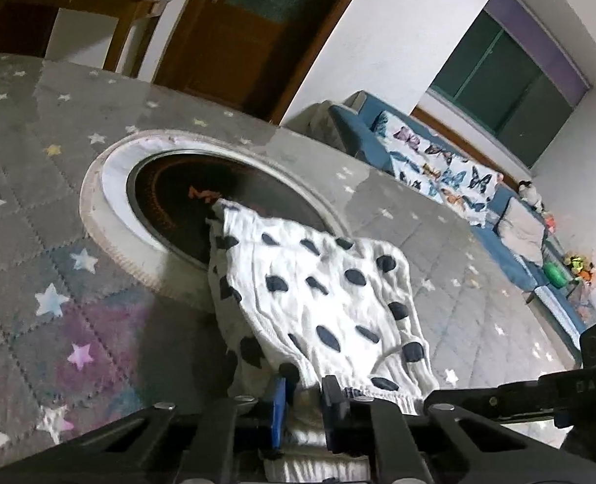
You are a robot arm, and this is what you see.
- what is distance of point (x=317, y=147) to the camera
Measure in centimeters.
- approximately 69.2 centimeters
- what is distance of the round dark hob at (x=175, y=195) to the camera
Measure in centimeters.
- approximately 34.9 centimeters
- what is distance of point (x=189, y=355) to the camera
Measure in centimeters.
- approximately 21.1 centimeters
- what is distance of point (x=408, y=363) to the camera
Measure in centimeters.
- approximately 25.0 centimeters
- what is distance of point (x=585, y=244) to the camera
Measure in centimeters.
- approximately 261.8 centimeters
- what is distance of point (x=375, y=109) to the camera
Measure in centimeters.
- approximately 224.3 centimeters
